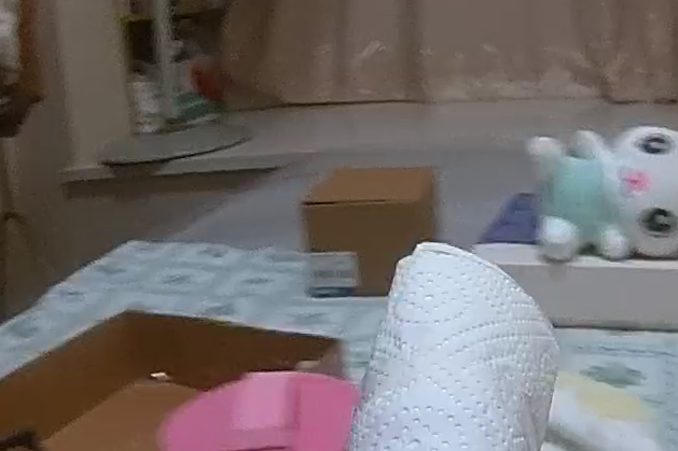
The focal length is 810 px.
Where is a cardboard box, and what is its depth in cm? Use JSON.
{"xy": [363, 221], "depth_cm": 80.3}
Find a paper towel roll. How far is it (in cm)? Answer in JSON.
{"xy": [447, 434], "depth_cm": 14.7}
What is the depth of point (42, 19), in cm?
167.7
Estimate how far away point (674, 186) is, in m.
0.676
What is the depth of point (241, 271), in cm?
92.1
